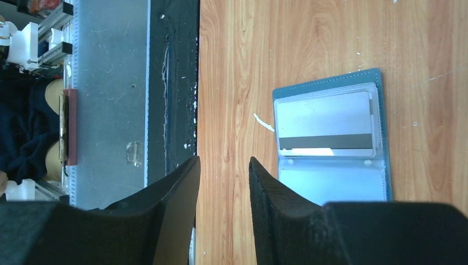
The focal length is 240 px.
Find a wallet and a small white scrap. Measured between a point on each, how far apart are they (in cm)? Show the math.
Wallet: pixel (330, 125), depth ≈ 21.5 cm
Small white scrap: pixel (262, 122), depth ≈ 27.6 cm
Gap in the image plane ≈ 5.5 cm
Depth gap = 27.6 − 21.5 = 6.1 cm
Total distance = √(gap in the image plane² + depth gap²) = √(5.5² + 6.1²) = 8.2 cm
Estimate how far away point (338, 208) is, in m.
0.033
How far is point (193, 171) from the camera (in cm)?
12.2
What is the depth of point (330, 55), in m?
0.228
